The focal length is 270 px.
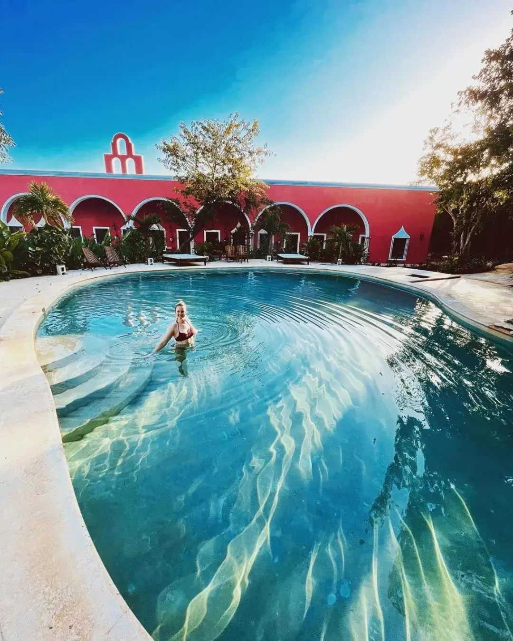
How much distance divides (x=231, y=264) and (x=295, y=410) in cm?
1299

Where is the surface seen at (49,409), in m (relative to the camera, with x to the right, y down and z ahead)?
(-1.99, 0.85, 2.63)

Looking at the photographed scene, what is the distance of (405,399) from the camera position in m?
3.87

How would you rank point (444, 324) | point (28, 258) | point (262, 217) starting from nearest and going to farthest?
point (444, 324) < point (28, 258) < point (262, 217)

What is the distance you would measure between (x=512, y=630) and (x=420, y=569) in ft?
1.52

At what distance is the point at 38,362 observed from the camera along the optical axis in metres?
3.63

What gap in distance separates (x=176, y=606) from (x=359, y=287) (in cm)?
1147

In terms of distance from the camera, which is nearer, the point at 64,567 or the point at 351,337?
the point at 64,567

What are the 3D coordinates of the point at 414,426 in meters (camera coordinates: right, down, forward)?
(1.94, 1.29, 3.35)

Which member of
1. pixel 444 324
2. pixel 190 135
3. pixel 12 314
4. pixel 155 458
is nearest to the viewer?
pixel 155 458

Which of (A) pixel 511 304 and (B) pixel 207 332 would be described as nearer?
(B) pixel 207 332

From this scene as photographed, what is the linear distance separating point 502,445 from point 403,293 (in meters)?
8.54

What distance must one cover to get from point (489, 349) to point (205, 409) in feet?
18.6

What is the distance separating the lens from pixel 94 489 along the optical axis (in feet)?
7.72

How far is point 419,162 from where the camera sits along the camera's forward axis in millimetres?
20672

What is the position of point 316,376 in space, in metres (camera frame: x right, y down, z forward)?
(0.96, 0.90, 4.39)

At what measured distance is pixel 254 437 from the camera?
308cm

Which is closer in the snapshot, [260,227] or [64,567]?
[64,567]

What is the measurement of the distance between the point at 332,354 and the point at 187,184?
1527 cm

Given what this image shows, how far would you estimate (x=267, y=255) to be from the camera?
1866 centimetres

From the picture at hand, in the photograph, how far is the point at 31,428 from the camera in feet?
7.68

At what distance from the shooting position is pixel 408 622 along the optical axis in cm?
158

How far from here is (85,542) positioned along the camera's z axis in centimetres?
150
